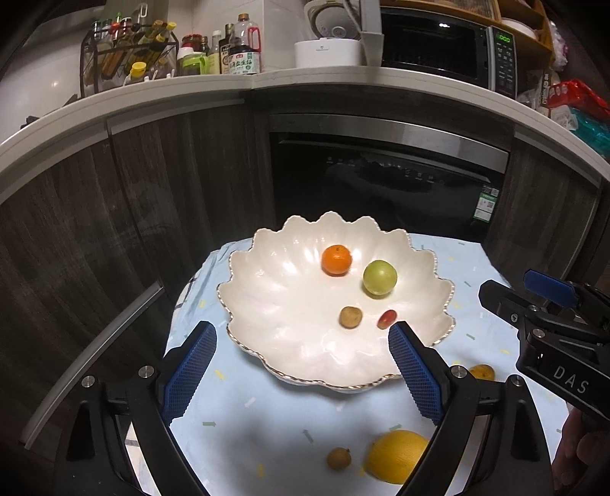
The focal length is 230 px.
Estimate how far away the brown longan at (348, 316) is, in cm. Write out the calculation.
Physical size ~ 2.8 cm
Edges: (339, 314), (361, 321)
Size in the image = sqrt((361 - 339)**2 + (321 - 314)**2) = 23 px
Depth = focal length * physical size / size in the image = 230 * 2.8 / 23 = 28.0 cm
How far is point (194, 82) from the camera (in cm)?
32.1
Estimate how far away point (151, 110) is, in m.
0.29
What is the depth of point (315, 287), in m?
0.34
